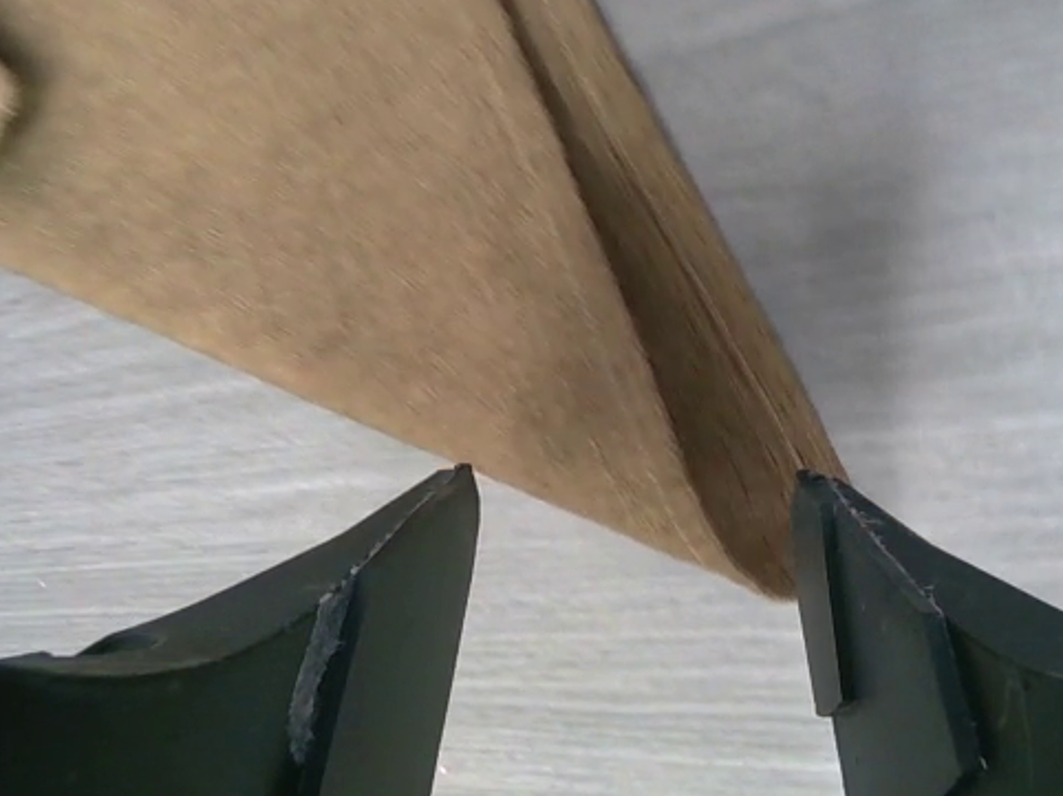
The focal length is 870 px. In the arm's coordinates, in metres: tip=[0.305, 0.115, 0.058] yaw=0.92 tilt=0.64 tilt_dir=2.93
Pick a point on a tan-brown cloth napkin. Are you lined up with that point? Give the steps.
Tan-brown cloth napkin: at (336, 140)
Going straight down, the gripper lands at: (694, 425)
Error right in the picture: about -0.085 m
Error up in the picture: about 0.057 m
Picture right, in the arm's axes = (cos(yaw), sin(yaw)) = (cos(0.92), sin(0.92)) = (0.606, 0.796)
Picture up, in the arm's axes = (-sin(yaw), cos(yaw)) = (-0.796, 0.606)
Move = error right * picture right + error up * picture up = -0.085 * (0.606, 0.796) + 0.057 * (-0.796, 0.606) = (-0.097, -0.033) m
New position = tip + move = (0.305, 0.115) + (-0.097, -0.033) = (0.208, 0.082) m
Length of the move = sqrt((-0.097)^2 + (-0.033)^2) = 0.102 m
Lined up (within 0.02 m)? 0.102 >= 0.02, so no
